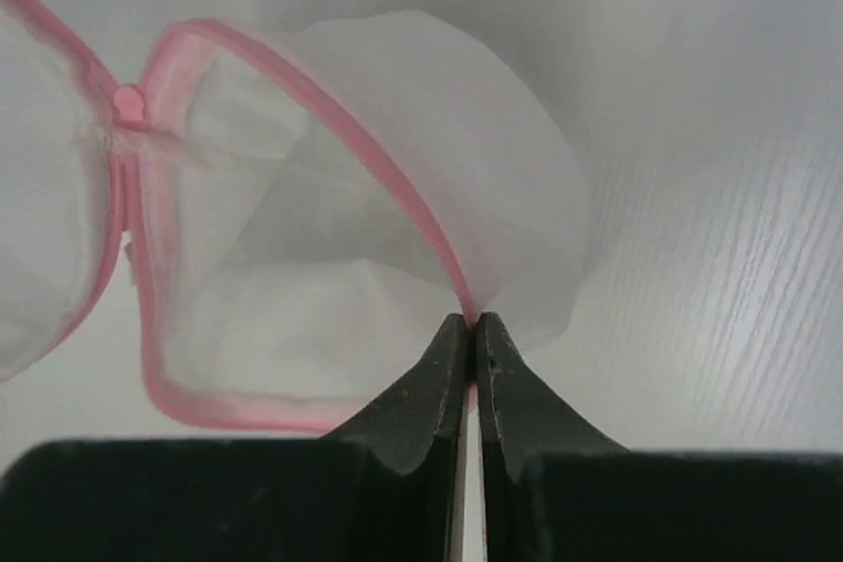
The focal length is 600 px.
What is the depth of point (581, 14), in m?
0.240
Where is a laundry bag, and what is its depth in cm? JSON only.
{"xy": [338, 184], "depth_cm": 26.1}
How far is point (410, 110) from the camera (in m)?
0.260
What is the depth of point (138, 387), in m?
0.338
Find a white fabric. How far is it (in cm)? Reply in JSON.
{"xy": [52, 151], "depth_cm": 18.7}
